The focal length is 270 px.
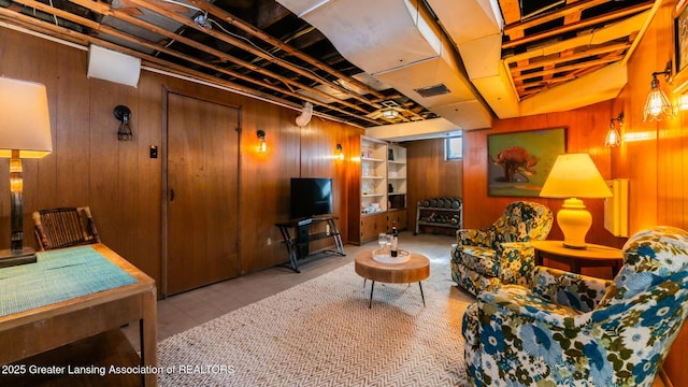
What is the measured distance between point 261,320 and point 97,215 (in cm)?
189

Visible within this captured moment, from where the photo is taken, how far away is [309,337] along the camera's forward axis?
2281 mm

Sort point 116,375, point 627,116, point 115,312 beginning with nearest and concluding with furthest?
point 115,312
point 116,375
point 627,116

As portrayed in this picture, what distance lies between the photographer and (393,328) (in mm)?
2418

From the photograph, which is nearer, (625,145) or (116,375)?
(116,375)

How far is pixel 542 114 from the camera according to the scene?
12.8ft

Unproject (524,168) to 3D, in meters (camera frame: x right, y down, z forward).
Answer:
(2.67, -0.37, 4.05)

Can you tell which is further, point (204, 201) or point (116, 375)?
point (204, 201)

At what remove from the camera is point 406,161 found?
7461mm

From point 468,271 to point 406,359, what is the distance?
1.50m

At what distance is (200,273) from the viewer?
3.38m

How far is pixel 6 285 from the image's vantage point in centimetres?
113

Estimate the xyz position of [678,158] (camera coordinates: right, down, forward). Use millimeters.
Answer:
(1869, -195, 1523)

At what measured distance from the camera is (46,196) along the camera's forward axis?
2.37 meters

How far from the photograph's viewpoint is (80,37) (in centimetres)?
233

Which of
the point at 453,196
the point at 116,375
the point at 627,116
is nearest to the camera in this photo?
the point at 116,375

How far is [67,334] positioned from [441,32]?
2784 mm

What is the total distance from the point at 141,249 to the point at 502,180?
4863 mm

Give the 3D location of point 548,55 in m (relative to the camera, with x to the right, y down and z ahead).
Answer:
(1.93, -1.30, 2.58)

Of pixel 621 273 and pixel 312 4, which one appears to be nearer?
pixel 621 273

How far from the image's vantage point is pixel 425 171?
283 inches

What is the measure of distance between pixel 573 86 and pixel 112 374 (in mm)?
4793

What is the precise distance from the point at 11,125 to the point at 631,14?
385cm
